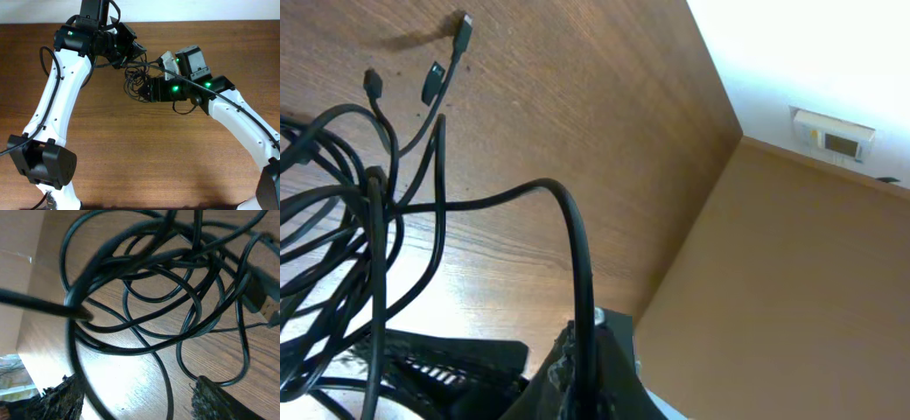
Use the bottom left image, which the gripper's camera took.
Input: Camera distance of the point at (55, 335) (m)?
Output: About 0.555 m from the camera.
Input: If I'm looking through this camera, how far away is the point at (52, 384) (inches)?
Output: Estimated at 21.4 in.
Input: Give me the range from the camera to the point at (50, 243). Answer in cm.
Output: It's roughly 63.9 cm from the lens.
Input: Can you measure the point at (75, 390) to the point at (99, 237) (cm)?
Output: They're about 42.8 cm apart.
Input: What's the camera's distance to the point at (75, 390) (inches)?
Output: It's roughly 3.2 in from the lens.
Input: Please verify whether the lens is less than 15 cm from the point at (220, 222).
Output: No
